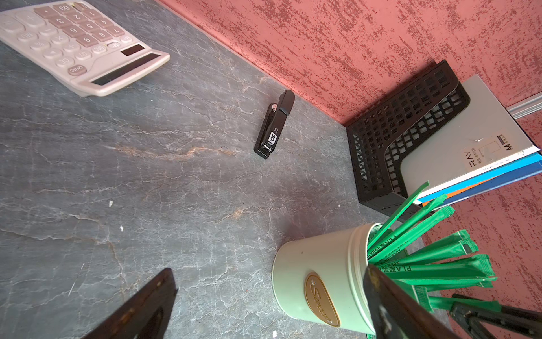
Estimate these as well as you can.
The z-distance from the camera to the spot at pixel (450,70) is 0.44 m.
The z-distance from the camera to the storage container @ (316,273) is 0.23 m.
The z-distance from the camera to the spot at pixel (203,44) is 0.40 m.
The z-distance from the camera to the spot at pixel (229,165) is 0.32 m.
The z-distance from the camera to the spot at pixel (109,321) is 0.06 m.
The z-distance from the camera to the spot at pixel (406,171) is 0.53 m.
